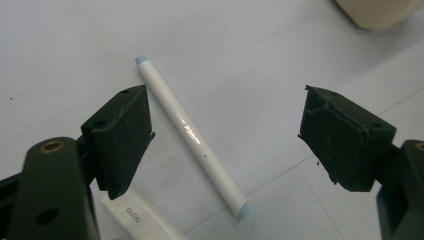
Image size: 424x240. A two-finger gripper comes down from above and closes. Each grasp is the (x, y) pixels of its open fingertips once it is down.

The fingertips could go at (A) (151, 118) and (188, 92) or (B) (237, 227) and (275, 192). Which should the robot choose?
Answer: A

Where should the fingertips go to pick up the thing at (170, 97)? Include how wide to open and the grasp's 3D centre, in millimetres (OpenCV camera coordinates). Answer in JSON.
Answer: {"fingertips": [[167, 143], [207, 119]], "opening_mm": 35, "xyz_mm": [-18, 8, 166]}

